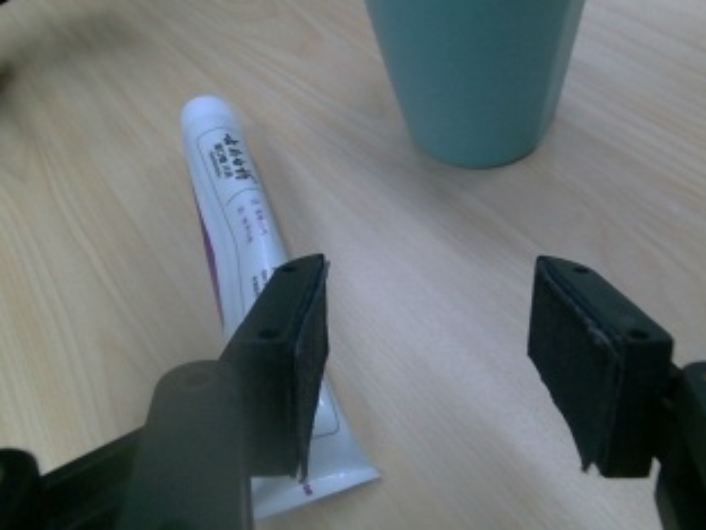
What distance is the tube near x=247, y=275 from the camera at? -> ~0.186 meters
the depth at the point at x=634, y=148? -> ~0.202 meters
Depth-wise, the point at x=227, y=148 or the point at x=498, y=313: which comes first? -> the point at x=498, y=313
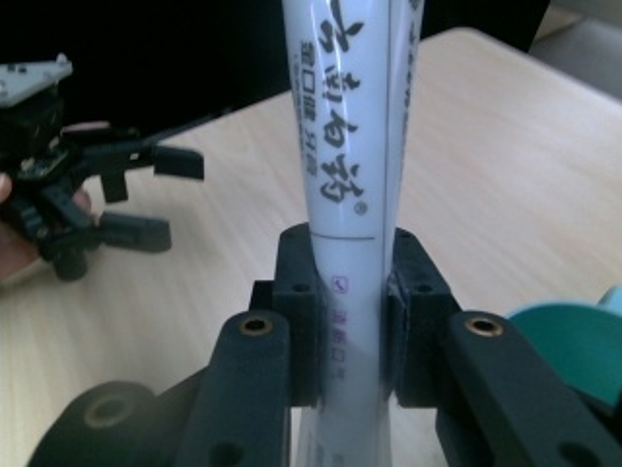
What distance is the point at x=411, y=215 from the camera at? -> ~0.355 meters
the depth at the tube near x=346, y=146? -> ~0.068 meters
Depth-wise, the point at x=580, y=419 or the teal mug near x=609, y=351: which comes first? -> the point at x=580, y=419
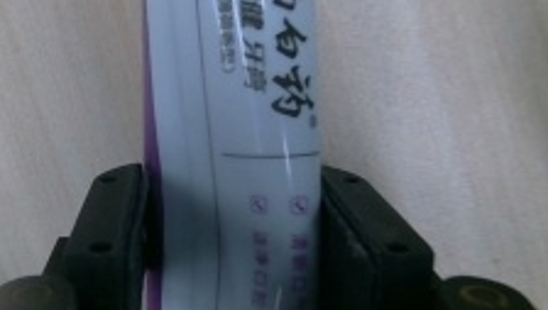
What distance is the white tube near x=236, y=128 from the camera at? -> ~0.088 meters
the depth at the point at x=130, y=54? -> ~0.112 meters
Depth-wise, the point at x=414, y=299 or the point at x=20, y=79: which comes first? -> the point at x=414, y=299
